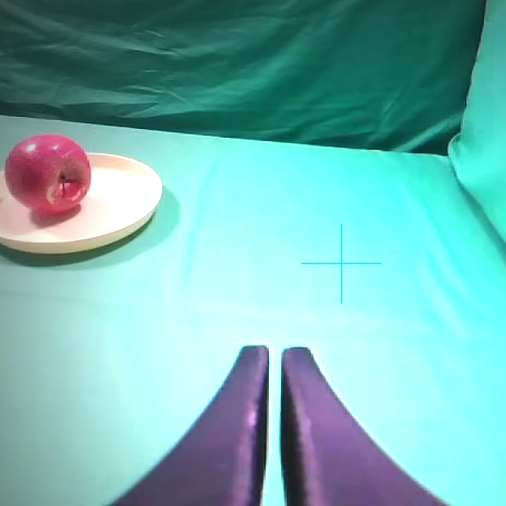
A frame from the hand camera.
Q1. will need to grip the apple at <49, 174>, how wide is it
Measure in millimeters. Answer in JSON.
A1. {"estimate_mm": 81}

